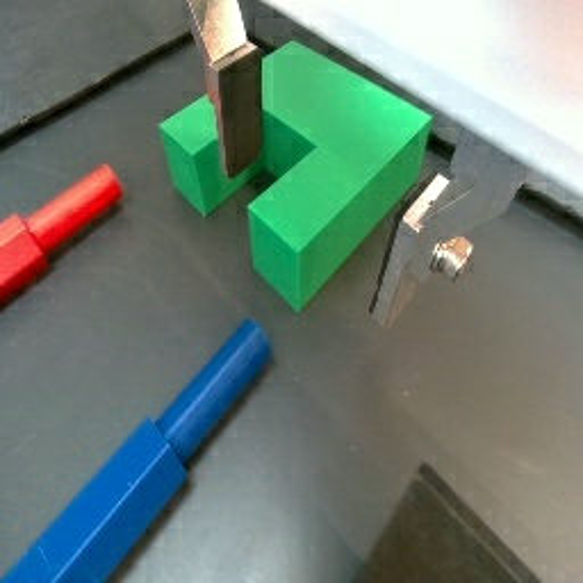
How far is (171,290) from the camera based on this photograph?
0.552ft

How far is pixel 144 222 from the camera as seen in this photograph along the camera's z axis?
0.191 m

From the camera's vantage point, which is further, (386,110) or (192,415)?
(386,110)

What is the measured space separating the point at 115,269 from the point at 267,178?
0.090 meters

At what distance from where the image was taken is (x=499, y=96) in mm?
63

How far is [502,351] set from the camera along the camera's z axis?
14.9 cm

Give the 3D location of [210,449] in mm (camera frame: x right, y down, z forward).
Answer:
(-27, 43, 132)

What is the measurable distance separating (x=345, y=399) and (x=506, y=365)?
0.225 ft

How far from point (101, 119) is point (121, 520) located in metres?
0.209

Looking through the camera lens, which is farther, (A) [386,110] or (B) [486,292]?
(A) [386,110]

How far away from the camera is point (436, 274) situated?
169 mm

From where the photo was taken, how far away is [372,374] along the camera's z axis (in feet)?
0.477

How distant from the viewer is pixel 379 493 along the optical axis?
12.3 centimetres

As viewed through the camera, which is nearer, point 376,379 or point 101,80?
point 376,379

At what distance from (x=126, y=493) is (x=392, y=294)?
0.097m

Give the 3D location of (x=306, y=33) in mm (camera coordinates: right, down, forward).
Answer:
(16, -142, 257)

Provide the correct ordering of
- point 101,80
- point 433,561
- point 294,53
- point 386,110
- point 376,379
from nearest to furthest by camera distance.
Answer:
point 433,561
point 376,379
point 386,110
point 294,53
point 101,80

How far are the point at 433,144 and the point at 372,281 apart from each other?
91 mm

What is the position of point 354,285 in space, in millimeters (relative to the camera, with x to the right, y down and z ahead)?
(32, -3, 167)

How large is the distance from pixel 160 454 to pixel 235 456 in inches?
1.15

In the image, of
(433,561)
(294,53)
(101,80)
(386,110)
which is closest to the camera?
(433,561)

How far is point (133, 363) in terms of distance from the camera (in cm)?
15.0

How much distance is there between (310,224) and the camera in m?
0.145
